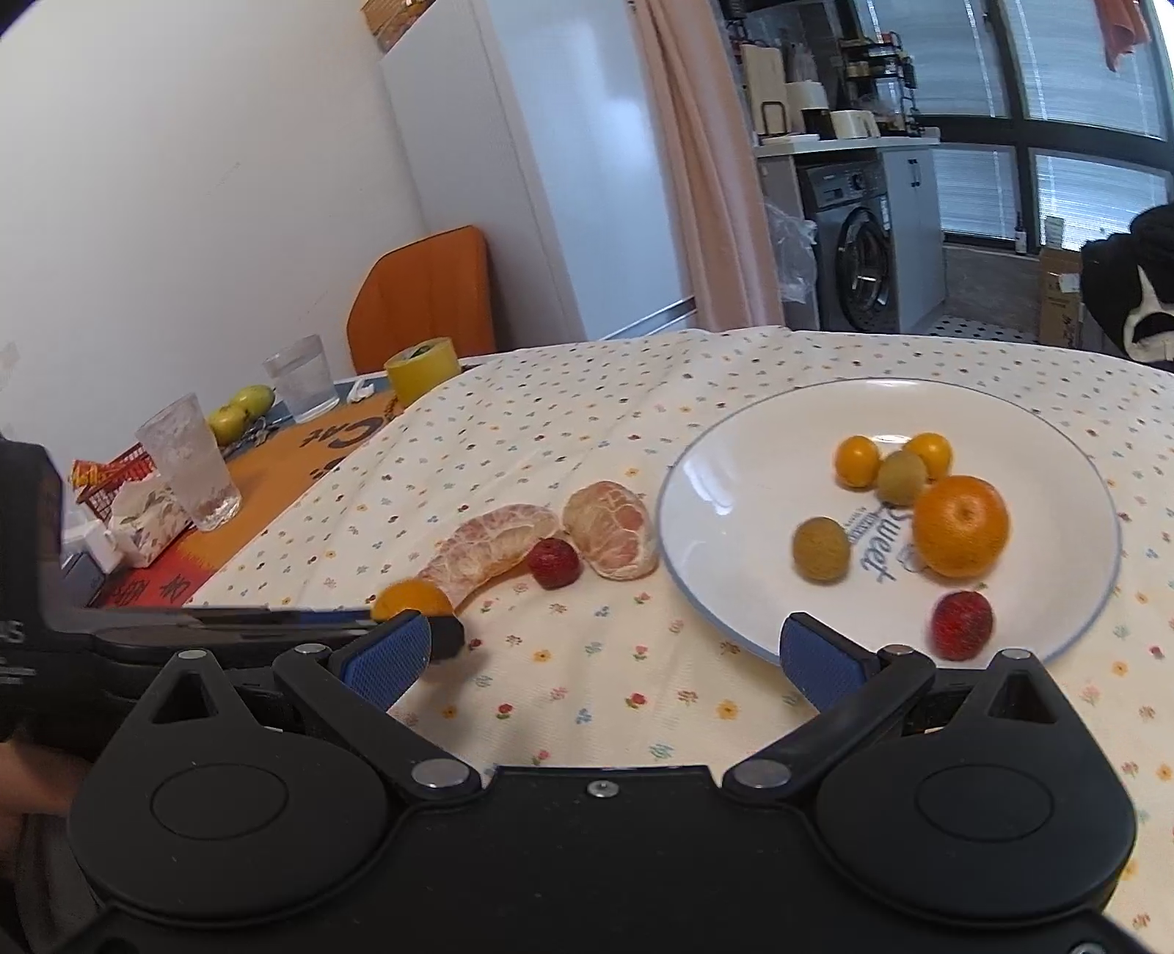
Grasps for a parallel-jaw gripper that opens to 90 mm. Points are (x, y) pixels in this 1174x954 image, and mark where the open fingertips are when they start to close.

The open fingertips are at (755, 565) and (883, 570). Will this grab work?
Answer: Yes

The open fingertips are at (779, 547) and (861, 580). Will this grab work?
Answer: Yes

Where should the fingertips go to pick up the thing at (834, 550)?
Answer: [[766, 564], [873, 563]]

